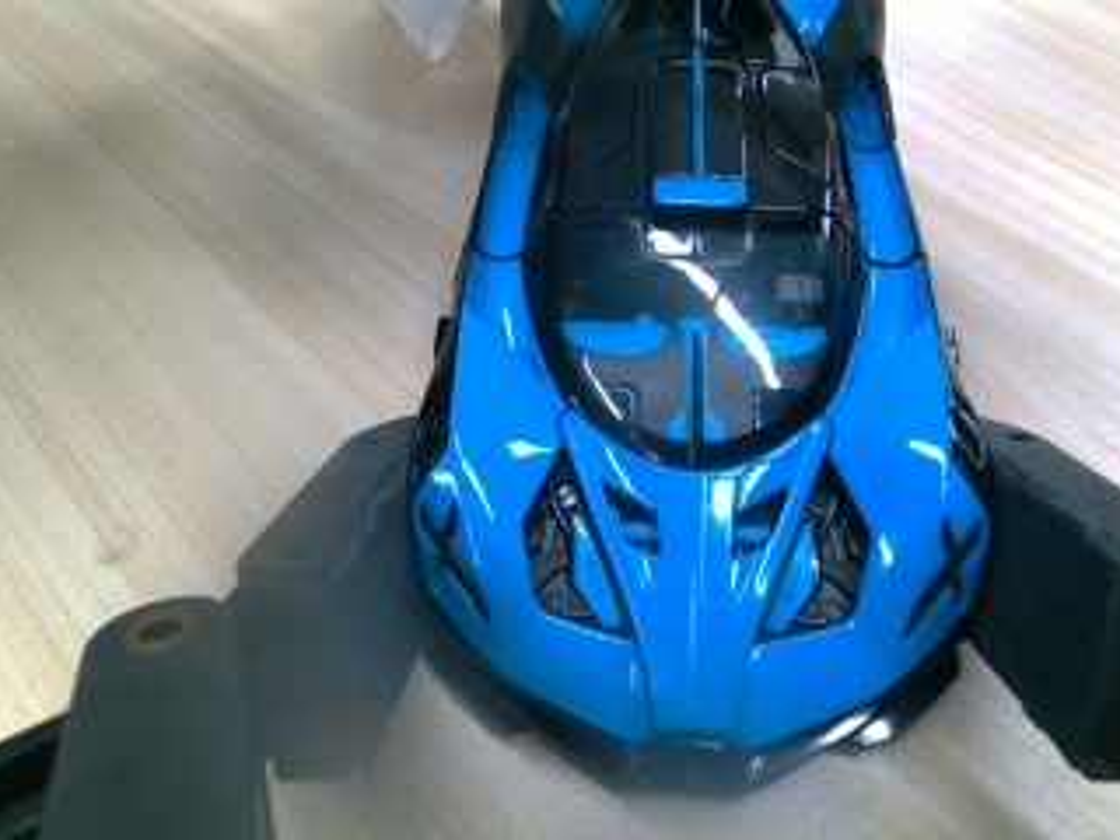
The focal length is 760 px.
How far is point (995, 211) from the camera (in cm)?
13.9
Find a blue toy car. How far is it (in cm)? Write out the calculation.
Pixel: (701, 460)
Edges: (428, 393), (960, 393)
Span in pixels = 960 - 428 = 532 px
Physical span ≈ 5.6 cm
Depth = focal length × physical span / span in pixels = 760 × 5.6 / 532 = 8.0 cm
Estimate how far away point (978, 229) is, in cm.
13.7
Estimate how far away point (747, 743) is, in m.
0.079
